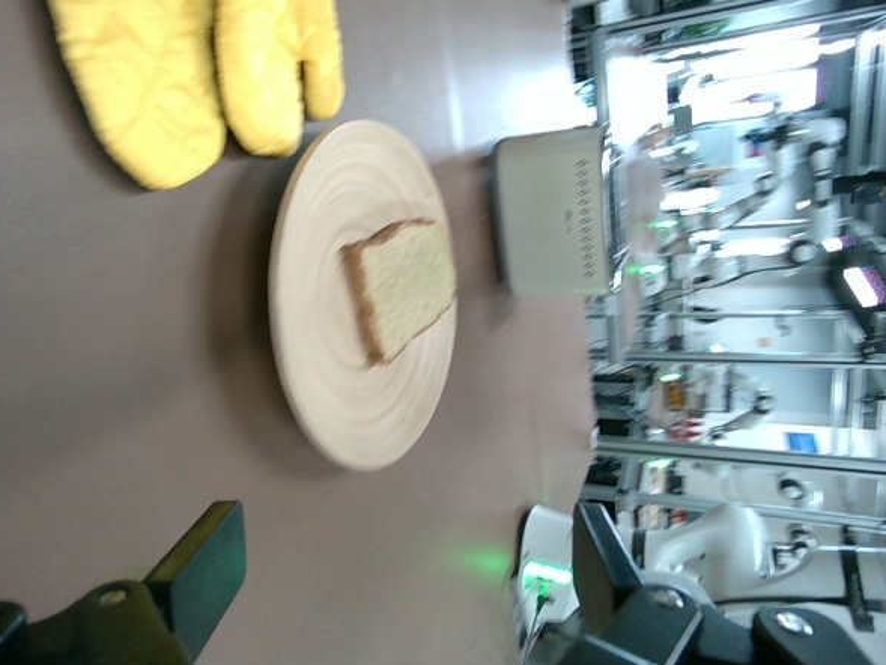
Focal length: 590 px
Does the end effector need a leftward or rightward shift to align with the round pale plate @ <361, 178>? left
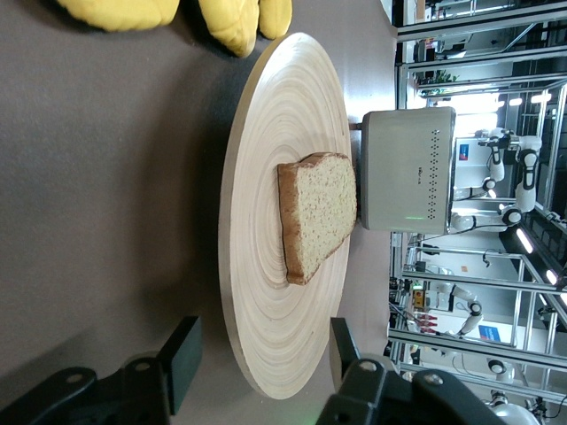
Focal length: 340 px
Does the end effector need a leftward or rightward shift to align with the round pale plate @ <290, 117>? right
